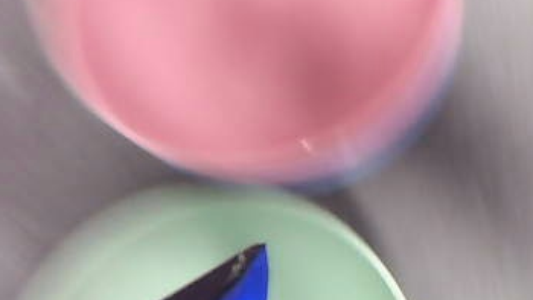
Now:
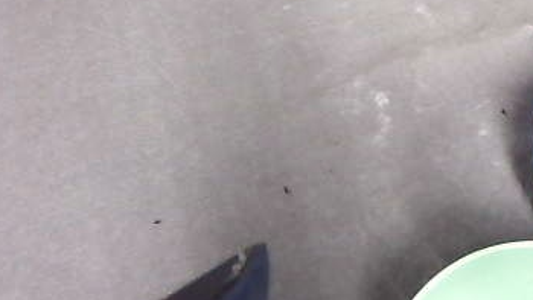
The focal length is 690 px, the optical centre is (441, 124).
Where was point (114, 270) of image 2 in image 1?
out of view
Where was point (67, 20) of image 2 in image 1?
out of view
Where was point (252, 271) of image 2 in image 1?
on the gripper
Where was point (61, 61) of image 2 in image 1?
out of view
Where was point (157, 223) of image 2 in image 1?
out of view
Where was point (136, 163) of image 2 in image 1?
out of view
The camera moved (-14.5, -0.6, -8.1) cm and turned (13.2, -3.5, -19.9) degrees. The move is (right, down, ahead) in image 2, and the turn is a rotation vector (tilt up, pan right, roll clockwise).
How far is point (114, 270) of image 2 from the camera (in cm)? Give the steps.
In image 1: out of view, so can't triangulate
Estimated depth ≈ 39.2 cm
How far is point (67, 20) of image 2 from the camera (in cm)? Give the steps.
In image 1: out of view, so can't triangulate
Estimated depth ≈ 46.5 cm
